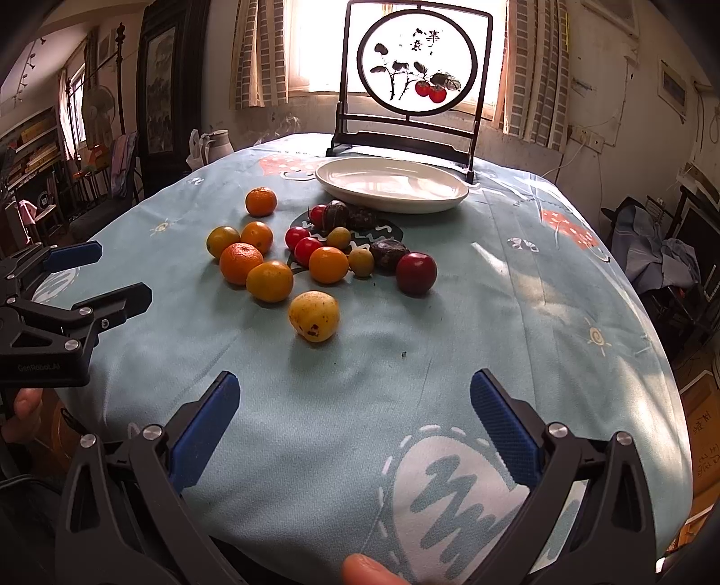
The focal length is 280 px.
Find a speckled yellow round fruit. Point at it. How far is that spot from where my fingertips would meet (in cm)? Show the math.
Where the fingertips would meet: pixel (359, 369), depth ≈ 12.9 cm
Speckled yellow round fruit: pixel (313, 311), depth ≈ 19.7 cm
Forward = object depth - fingertip depth = 19.7 - 12.9 = 6.8 cm
Right of the fingertips ≈ -3.2 cm
Down from the fingertips ≈ -2.4 cm
Distance = √(forward² + right² + down²) = √(6.8² + (-3.2)² + (-2.4)²) = 7.9 cm
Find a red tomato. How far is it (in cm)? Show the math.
Pixel: (306, 246)
Edges: (297, 261), (314, 238)
Size in the image = √((314 - 297)² + (261 - 238)²) = 29 px
Real size ≈ 2.9 cm
Distance from the camera = focal length · real size / size in the image = 280 · 2.9 / 29 = 28.0 cm
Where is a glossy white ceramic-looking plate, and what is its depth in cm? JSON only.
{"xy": [391, 186], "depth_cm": 46.0}
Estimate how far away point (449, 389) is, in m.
0.180
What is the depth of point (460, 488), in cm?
11.8
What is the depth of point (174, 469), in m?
0.053
